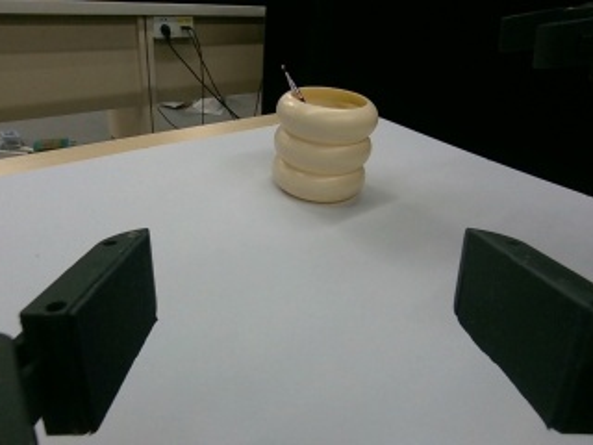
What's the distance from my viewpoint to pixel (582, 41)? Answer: about 0.227 m
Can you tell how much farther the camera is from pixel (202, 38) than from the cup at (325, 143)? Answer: about 1.268 m
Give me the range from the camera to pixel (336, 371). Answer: about 0.251 m
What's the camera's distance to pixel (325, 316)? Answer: about 0.289 m
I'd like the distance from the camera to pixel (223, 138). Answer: about 0.555 m
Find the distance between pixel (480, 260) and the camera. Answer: about 0.096 m
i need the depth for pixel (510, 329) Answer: about 0.086 m
